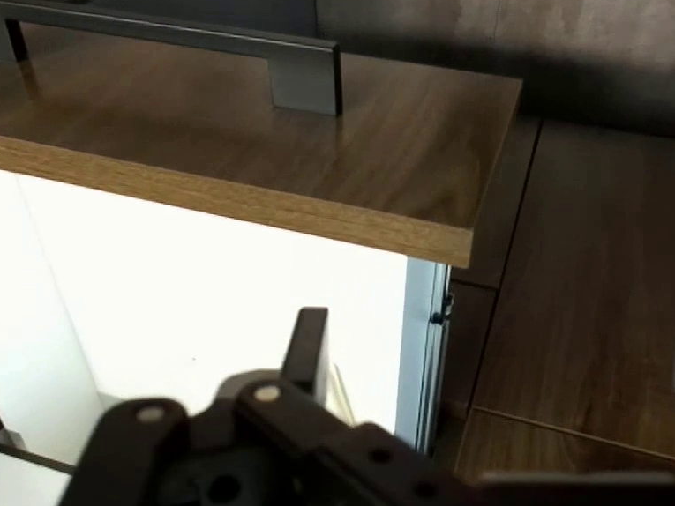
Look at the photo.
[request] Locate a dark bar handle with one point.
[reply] (162, 30)
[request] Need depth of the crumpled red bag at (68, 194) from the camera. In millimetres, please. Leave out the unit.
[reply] no crumpled red bag in this image
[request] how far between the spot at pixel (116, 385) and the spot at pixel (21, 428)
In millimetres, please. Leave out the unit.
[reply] 76
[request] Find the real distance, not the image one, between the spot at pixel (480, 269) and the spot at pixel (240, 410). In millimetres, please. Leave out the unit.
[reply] 571
